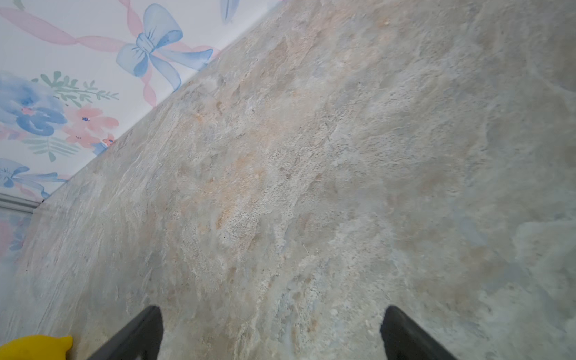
The spot at (335, 18) — depth, in cm? about 31.4 cm
depth of the spot at (309, 146)
Measure in cm. about 26.5 cm
How far into the scene is the spot at (199, 246), counting from the camera, in cm? about 29.0 cm
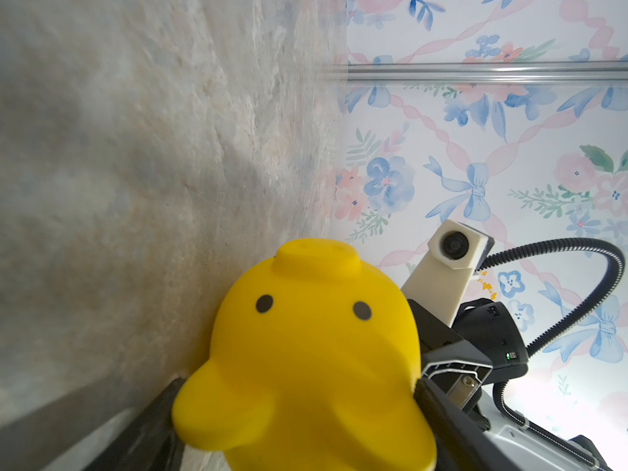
The spot at (101, 219) — depth, in cm? about 6.4 cm
depth of the spot at (233, 190)
Measure in cm. about 13.4 cm
How far into the scene is the spot at (539, 455), counting from the camera, in cm? about 29.4 cm
